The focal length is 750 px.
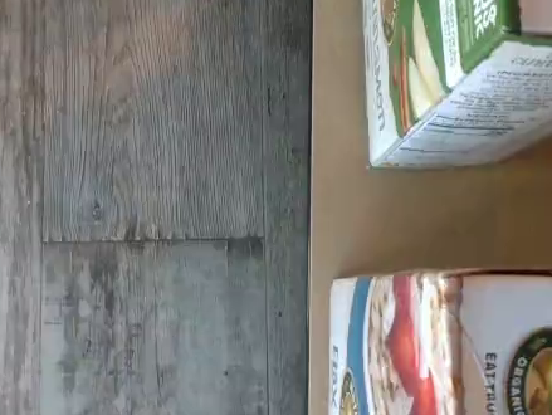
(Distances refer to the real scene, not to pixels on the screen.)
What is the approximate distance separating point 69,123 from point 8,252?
0.085 meters

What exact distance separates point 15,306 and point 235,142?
0.163 metres

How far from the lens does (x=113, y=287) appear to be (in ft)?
1.495

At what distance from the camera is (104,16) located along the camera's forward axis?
477mm

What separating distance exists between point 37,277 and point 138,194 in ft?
0.254

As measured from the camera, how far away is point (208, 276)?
0.456m

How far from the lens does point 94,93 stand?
47.1cm

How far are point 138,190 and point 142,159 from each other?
19 mm

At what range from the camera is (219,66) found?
47.3 cm

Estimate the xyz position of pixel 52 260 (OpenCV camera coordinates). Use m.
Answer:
(-0.133, 0.032, 0.459)

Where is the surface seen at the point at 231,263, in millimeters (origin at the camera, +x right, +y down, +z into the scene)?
(-27, 34, 457)

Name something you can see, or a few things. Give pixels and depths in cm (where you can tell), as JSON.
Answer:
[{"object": "wood floor", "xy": [93, 216], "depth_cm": 46.1}, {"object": "green carton", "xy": [457, 42]}, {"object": "tan shelf board", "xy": [343, 216]}]

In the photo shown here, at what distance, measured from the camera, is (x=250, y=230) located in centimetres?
45.9

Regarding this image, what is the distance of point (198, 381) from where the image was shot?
0.448 m

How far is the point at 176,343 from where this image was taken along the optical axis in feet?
1.480
